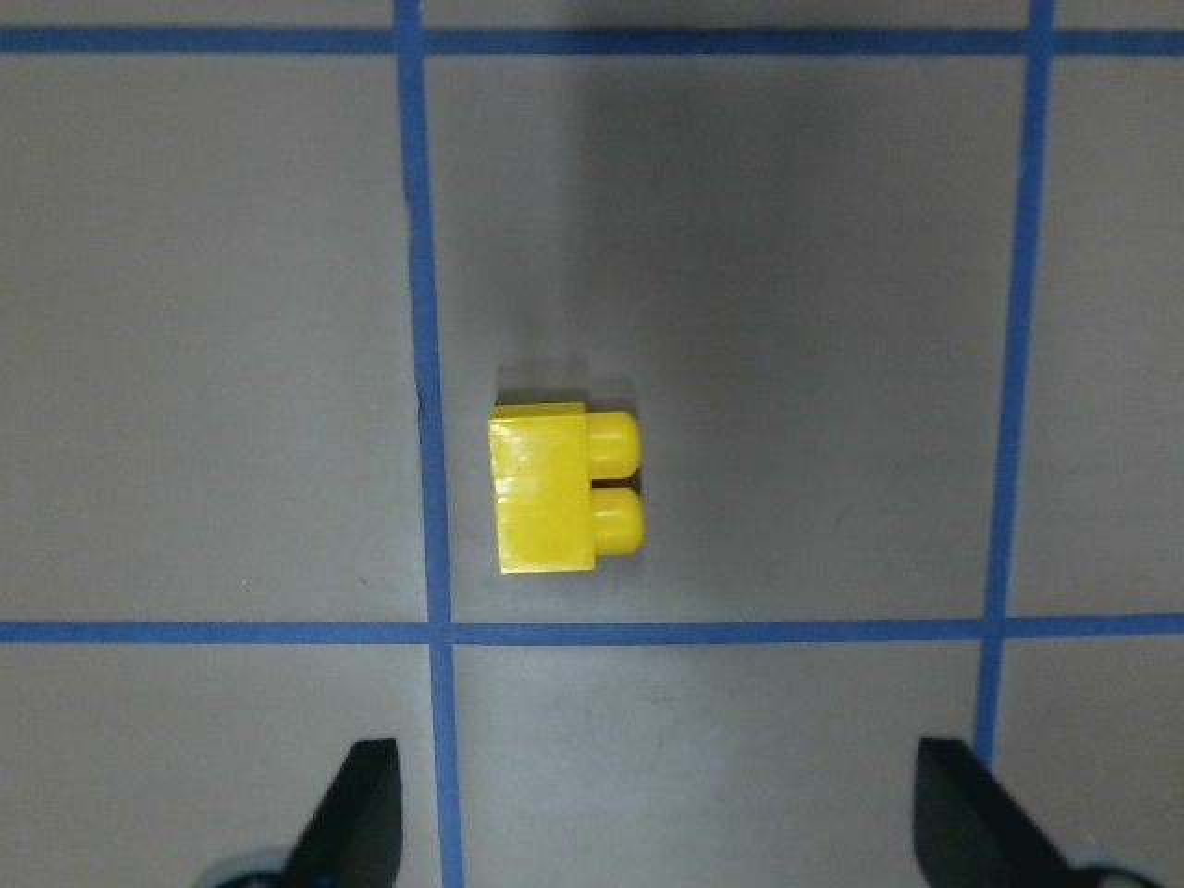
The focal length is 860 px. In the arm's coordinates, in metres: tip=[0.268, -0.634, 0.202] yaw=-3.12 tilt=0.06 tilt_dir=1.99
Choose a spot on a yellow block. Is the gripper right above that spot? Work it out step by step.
Yellow block: at (548, 448)
Where the gripper would land: (620, 519)
Gap right in the image ≈ -0.026 m
Gap up in the image ≈ 0.030 m
Image right, in the arm's axes = (cos(yaw), sin(yaw)) = (cos(-3.12), sin(-3.12)) = (-1.000, -0.022)
Image up, in the arm's axes = (-sin(yaw), cos(yaw)) = (0.022, -1.000)
Move = gap right × image right + gap up × image up = -0.026 × (-1.000, -0.022) + 0.030 × (0.022, -1.000) = (0.027, -0.029) m
New position = tip + move = (0.268, -0.634) + (0.027, -0.029) = (0.295, -0.663) m
Distance to move = √(0.027² + (-0.029)²) = 0.040 m
Lined up (within 0.02 m)? 0.040 ≥ 0.02, so no
